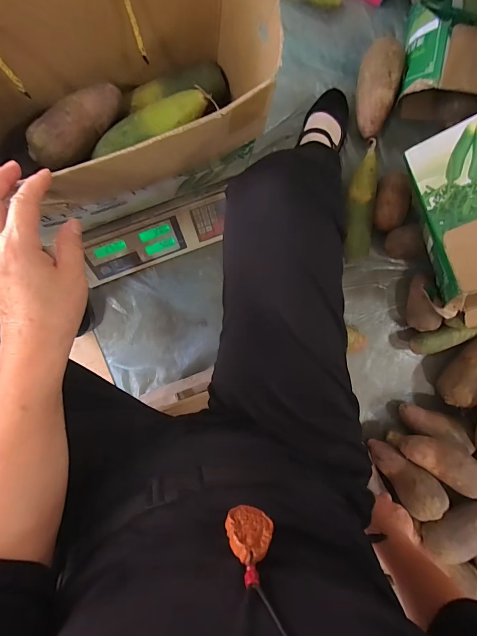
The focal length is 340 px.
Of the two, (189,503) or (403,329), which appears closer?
(189,503)

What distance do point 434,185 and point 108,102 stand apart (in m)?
0.49

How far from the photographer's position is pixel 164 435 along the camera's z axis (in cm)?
36.1

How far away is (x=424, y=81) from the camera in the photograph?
1.952 feet

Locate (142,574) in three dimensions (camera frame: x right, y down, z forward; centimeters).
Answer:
(-6.5, 17.5, 23.1)

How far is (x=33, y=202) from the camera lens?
0.848ft

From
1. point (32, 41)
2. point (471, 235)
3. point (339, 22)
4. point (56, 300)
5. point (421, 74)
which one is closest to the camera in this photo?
point (56, 300)

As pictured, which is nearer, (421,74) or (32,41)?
(32,41)

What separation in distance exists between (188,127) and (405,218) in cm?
50.5

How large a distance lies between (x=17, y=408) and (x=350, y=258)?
2.020 feet

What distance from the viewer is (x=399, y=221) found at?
25.77 inches

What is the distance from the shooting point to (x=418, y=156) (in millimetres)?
546

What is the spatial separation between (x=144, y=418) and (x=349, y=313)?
0.50 m

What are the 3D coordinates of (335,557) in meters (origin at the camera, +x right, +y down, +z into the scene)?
(0.077, 0.191, 0.271)

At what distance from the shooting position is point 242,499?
29.3 cm

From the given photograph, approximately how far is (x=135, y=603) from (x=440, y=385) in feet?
2.38

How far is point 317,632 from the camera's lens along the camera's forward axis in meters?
0.19

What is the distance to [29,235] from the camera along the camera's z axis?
250 mm

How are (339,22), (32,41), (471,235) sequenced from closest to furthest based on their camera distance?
(32,41)
(471,235)
(339,22)

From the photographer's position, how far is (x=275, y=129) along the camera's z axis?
675 mm

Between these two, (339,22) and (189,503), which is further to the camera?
(339,22)

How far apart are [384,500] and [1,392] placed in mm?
596

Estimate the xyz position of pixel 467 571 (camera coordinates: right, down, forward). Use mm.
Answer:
(450, 498, 665)
